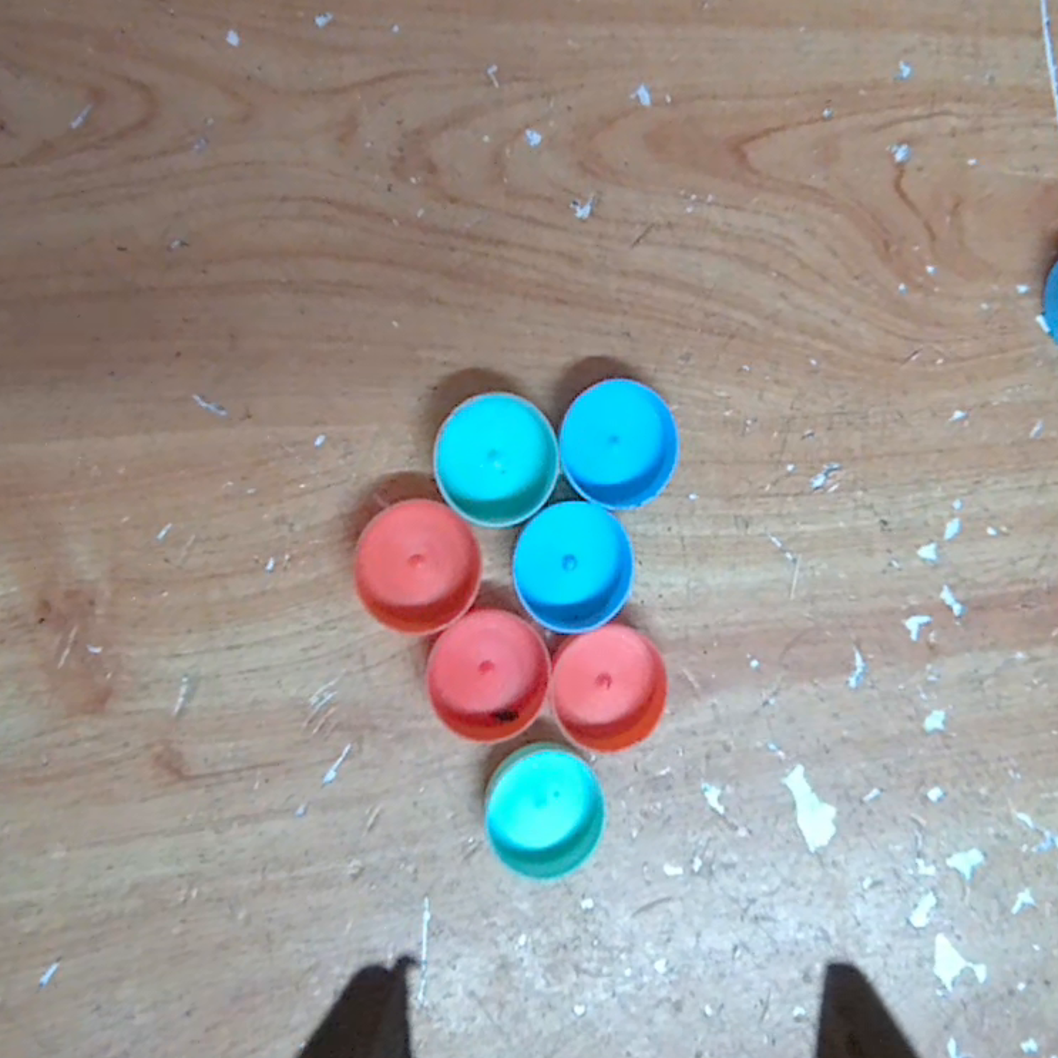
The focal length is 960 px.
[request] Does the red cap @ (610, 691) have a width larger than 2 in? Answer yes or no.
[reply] No.
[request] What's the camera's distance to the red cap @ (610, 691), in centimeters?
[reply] 21.4 cm.
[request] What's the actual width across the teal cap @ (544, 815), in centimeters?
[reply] 2.6 cm.
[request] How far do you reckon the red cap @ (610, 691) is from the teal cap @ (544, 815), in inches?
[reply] 1.1 in.
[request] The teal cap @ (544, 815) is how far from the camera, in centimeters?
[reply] 21.1 cm.
